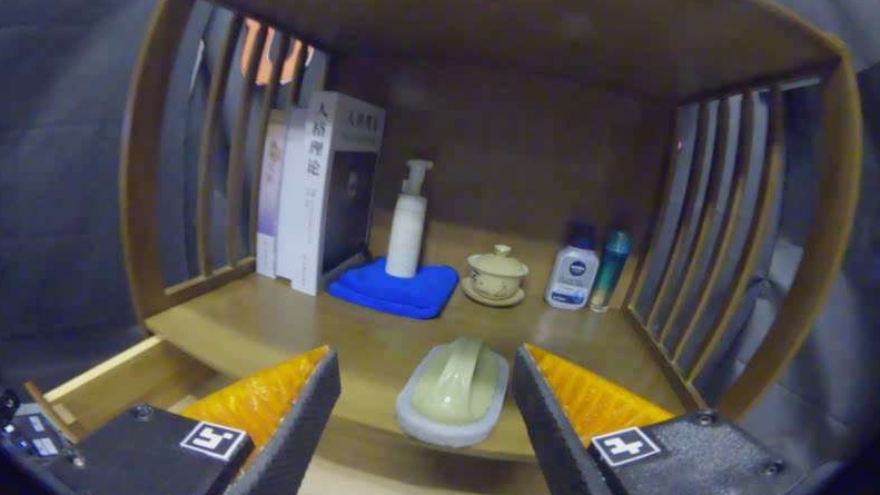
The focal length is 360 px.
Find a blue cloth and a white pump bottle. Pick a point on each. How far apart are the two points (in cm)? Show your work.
Blue cloth: pixel (415, 295), depth ≈ 41.3 cm
White pump bottle: pixel (411, 209), depth ≈ 49.4 cm
Offset across the image ≈ 11.7 cm
Depth offset = 49.4 − 41.3 = 8.1 cm
Distance = √(offset across the image² + depth offset²) = √(11.7² + 8.1²) = 14.2 cm
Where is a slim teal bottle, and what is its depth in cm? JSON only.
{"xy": [619, 243], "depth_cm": 45.5}
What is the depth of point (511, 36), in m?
0.339
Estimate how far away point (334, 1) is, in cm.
29.5
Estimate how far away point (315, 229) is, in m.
0.399
